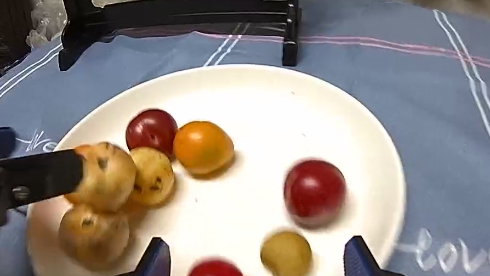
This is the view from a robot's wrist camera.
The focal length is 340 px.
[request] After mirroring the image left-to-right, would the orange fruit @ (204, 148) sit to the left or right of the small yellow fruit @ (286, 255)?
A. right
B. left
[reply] A
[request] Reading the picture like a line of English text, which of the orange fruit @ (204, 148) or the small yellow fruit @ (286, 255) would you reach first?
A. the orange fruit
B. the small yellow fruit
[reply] A
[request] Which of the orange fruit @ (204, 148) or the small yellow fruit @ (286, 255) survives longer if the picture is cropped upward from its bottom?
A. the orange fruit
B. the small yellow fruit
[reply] A
